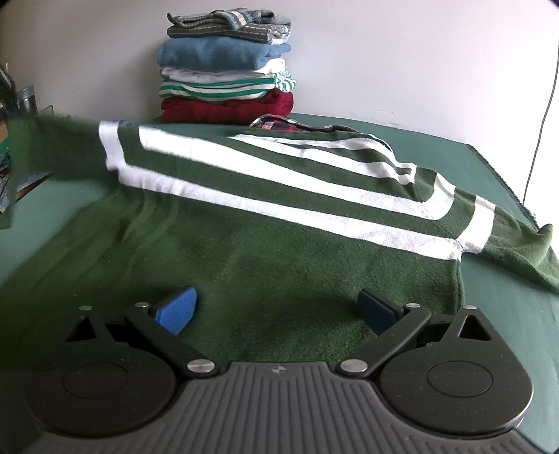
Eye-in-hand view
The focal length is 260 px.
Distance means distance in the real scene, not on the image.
Q: how far apart pixel (406, 231) and pixel (179, 73)
Say it as you would aloud.
A: forty-nine centimetres
Q: What's the distance to pixel (179, 73) from the camera position? Say it as you would aloud.
A: forty-two centimetres
Q: How far is pixel (213, 95) away from pixel (435, 288)? Say it as you would aloud.
A: forty-seven centimetres
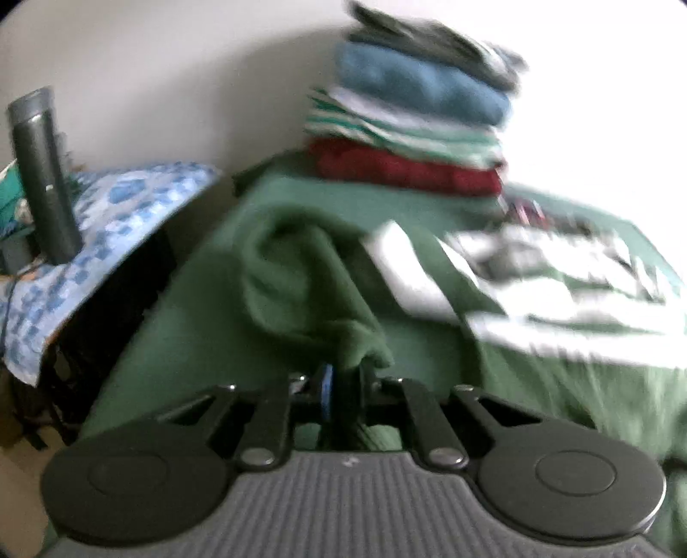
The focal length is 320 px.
Q: how far apart pixel (232, 145) and pixel (544, 99)
Say it as you would aloud.
A: fifty-eight centimetres
Q: What's the distance to pixel (518, 88) from the camera position? Say it as you would aloud.
A: thirty-one centimetres
Q: How far is pixel (308, 300) away from pixel (269, 364)? Say it as you would aloud.
A: four centimetres
